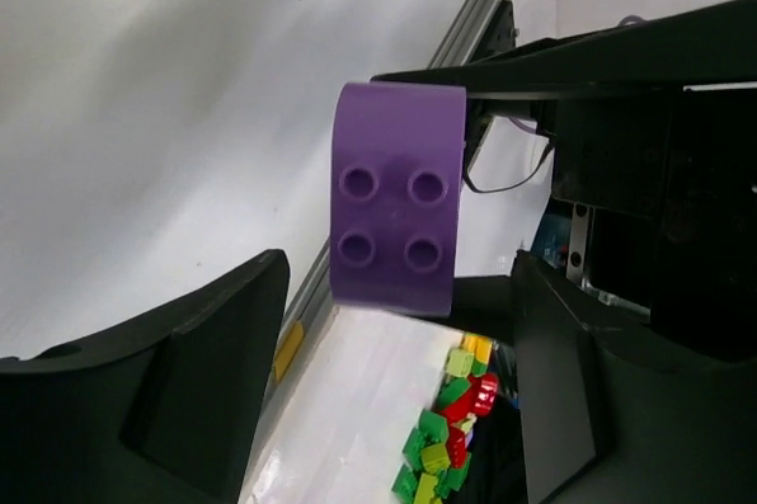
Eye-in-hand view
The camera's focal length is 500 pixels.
- What's the left-right separation from the fingertips to the purple brick at pixel (399,133), in cm?
- 0.4 cm right
- Need depth of the purple brick at pixel (399,133) from the camera. (in cm)
- around 11.9 cm
